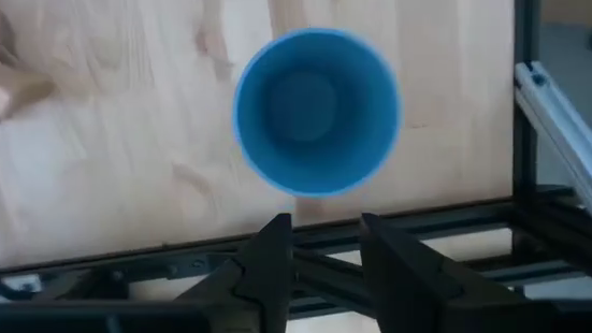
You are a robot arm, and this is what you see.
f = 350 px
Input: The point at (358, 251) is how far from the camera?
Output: 10.7 in.
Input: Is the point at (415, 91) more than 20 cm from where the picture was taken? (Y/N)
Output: Y.
